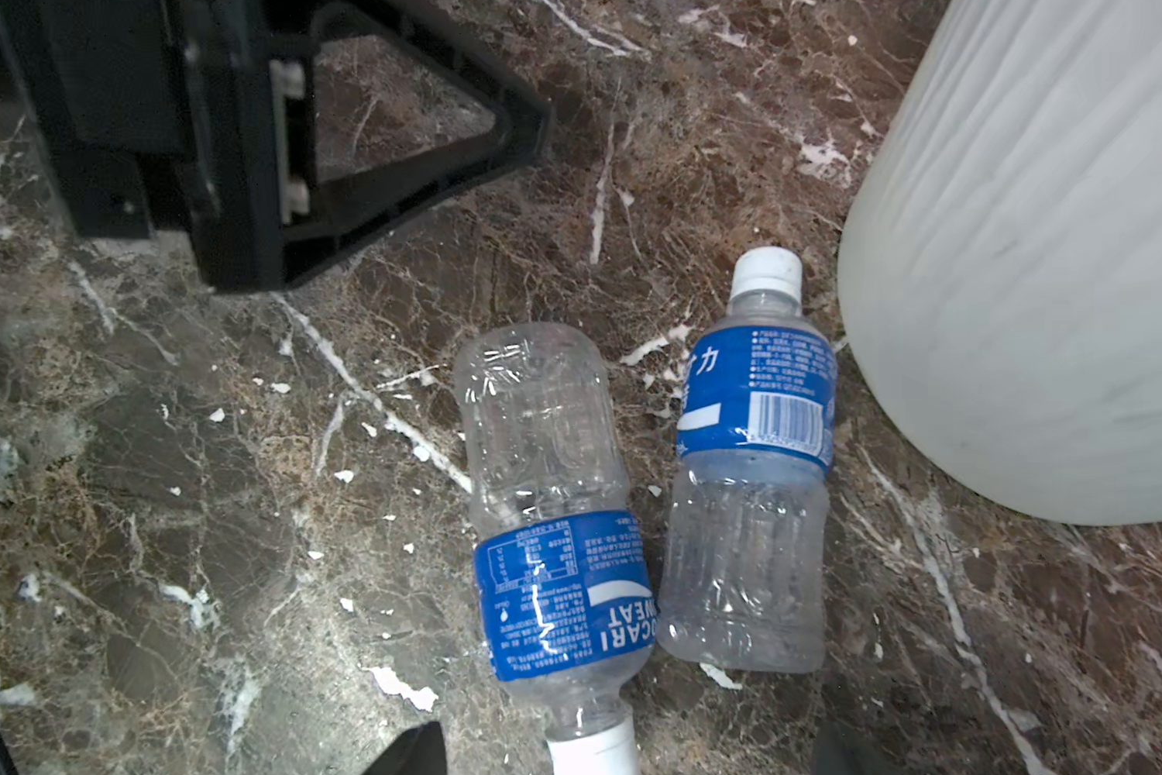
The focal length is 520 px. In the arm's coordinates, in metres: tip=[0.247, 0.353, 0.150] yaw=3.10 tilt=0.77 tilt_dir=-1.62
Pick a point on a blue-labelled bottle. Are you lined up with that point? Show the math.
Blue-labelled bottle: at (561, 563)
Going straight down, the gripper lands at: (615, 698)
Error right in the image ≈ -0.018 m
Error up in the image ≈ 0.041 m
Image right, in the arm's axes = (cos(yaw), sin(yaw)) = (cos(3.10), sin(3.10)) = (-0.999, 0.042)
Image up, in the arm's axes = (-sin(yaw), cos(yaw)) = (-0.042, -0.999)
Move = error right × image right + error up × image up = -0.018 × (-0.999, 0.042) + 0.041 × (-0.042, -0.999) = (0.016, -0.042) m
Goal = tip + move = (0.247, 0.353) + (0.016, -0.042) = (0.263, 0.311) m
Length of the move = √(0.016² + (-0.042)²) = 0.045 m
Lined up (within 0.02 m)? 0.045 ≥ 0.02, so no
